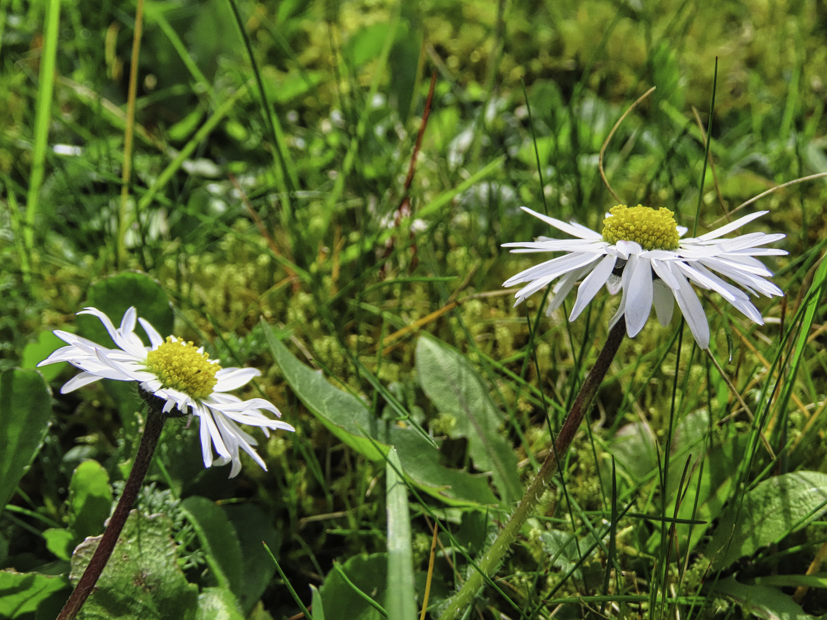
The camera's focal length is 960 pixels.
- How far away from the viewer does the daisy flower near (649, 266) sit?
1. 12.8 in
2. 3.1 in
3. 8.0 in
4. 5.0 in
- 2. 3.1 in
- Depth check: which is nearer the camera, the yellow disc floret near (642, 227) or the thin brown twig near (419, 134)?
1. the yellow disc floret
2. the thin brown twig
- 1. the yellow disc floret
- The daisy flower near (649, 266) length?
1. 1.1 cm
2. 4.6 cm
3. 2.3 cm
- 3. 2.3 cm
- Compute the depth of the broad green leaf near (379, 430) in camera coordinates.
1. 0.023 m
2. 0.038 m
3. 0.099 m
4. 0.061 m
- 3. 0.099 m
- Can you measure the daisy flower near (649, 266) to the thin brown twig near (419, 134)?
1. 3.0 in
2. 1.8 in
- 2. 1.8 in
